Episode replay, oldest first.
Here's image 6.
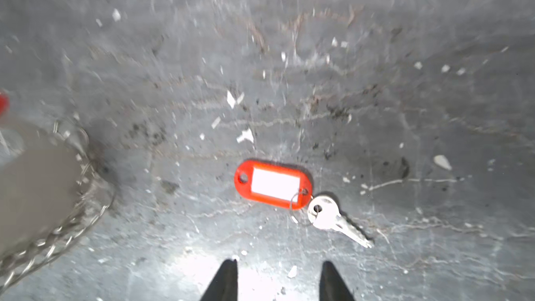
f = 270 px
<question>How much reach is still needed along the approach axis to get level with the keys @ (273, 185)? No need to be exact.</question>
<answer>Roughly 7 cm.</answer>
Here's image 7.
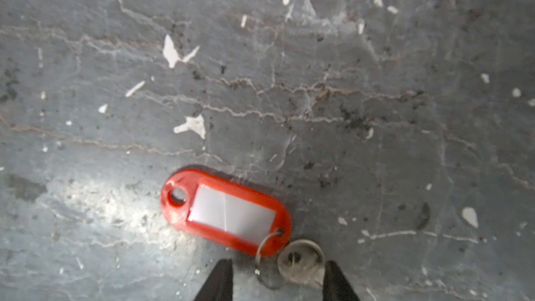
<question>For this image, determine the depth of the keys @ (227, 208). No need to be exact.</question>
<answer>The keys @ (227, 208) sits about 10 cm away.</answer>
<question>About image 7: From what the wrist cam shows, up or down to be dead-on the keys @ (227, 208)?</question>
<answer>Shift up.</answer>
